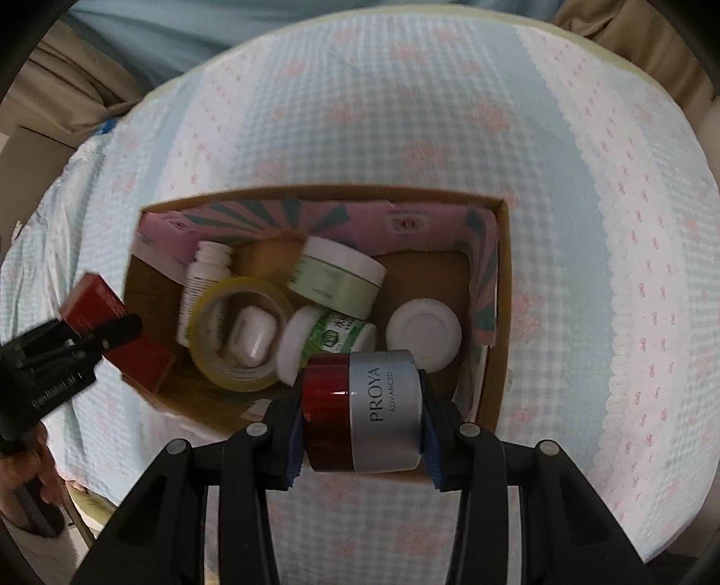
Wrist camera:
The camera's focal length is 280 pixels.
Looking through the camera, the spot at pixel (491, 88) is about 0.23 m away.
The range from the camera to the spot at pixel (230, 179) is 0.29 m.
The range from the camera to the spot at pixel (470, 402) is 0.15 m.
The z-distance from the camera to the spot at pixel (289, 409) is 0.09 m.
The depth at the spot at pixel (348, 195) is 0.16 m.
